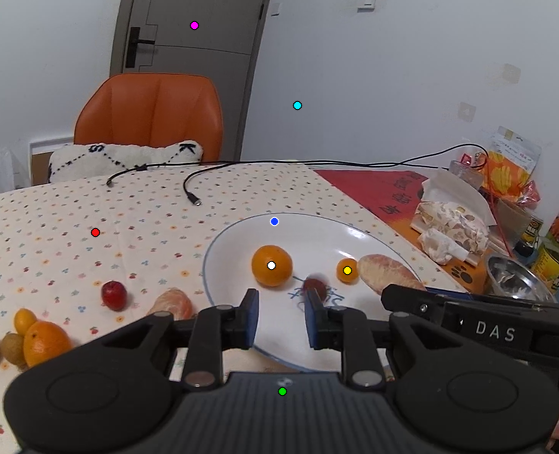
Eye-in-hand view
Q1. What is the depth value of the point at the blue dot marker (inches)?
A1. 12.5

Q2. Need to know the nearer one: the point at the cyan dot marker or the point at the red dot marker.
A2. point at the red dot marker

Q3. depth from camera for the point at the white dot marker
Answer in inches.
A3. 9.9

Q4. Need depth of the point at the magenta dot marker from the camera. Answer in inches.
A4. 50.5

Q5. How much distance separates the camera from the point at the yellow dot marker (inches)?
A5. 11.2

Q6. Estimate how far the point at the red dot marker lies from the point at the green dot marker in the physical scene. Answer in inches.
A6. 12.7

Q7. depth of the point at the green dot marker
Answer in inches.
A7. 2.2

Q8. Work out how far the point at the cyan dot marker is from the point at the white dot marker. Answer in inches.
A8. 50.4

